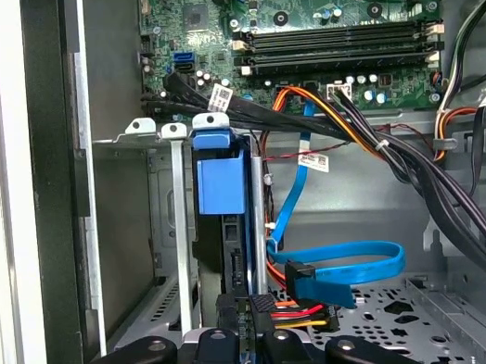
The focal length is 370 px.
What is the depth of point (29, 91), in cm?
16.6
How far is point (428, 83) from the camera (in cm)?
29.3
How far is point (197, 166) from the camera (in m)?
0.175
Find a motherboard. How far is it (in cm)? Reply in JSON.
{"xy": [255, 18], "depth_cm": 30.7}
